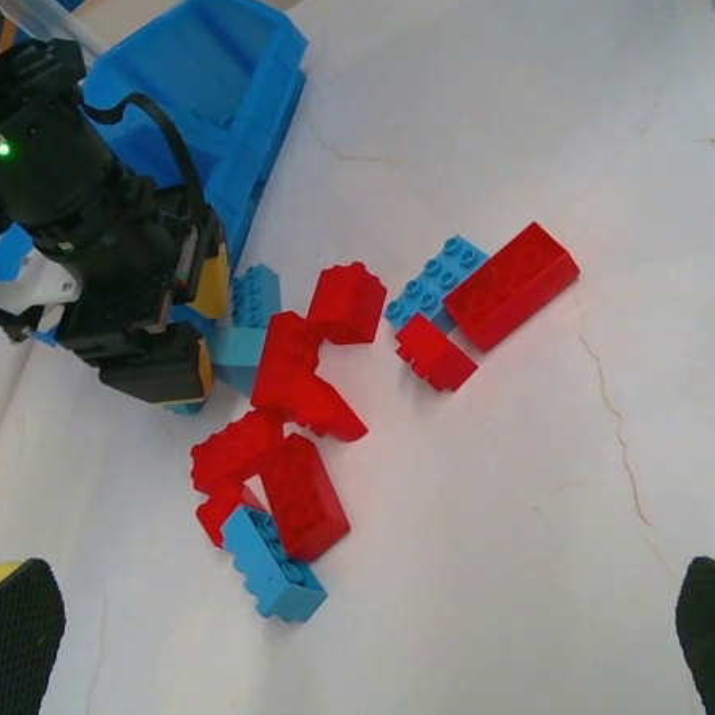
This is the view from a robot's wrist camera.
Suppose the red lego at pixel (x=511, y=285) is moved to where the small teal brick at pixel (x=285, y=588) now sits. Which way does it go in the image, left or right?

Left

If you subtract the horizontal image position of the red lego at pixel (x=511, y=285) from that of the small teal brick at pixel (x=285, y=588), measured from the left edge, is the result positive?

No

